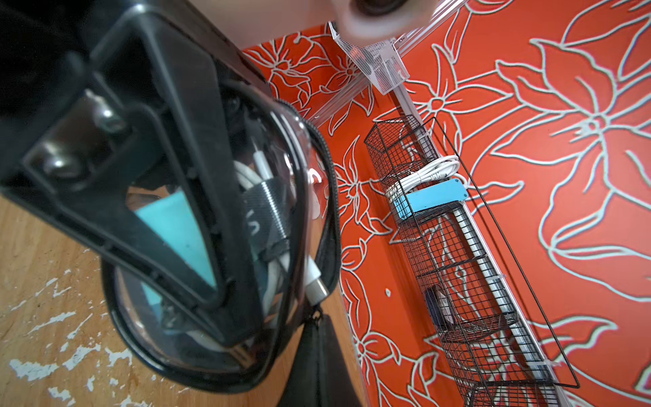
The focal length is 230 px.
1. Which one is more in the foreground, the surface at (585, 322) or the surface at (334, 394)?
the surface at (334, 394)
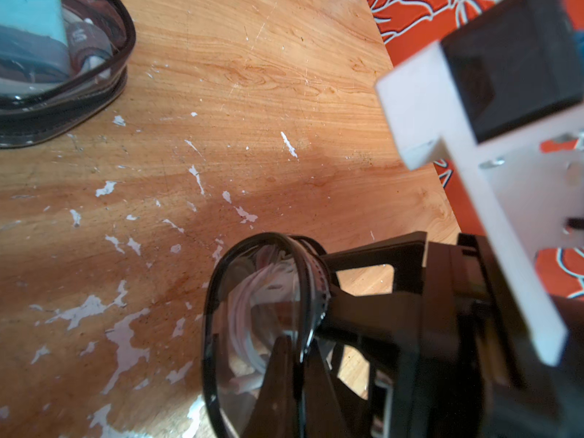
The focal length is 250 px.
2. Which one is more in the foreground, the surface at (191, 28) or the surface at (149, 271)?
the surface at (149, 271)
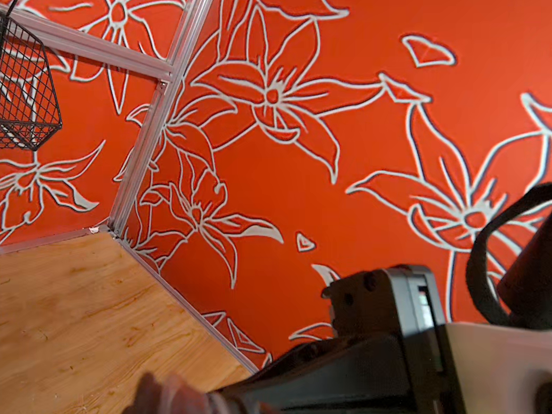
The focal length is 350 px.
3. Which one is more in the foreground, the surface at (22, 69) or the surface at (203, 233)?
the surface at (22, 69)
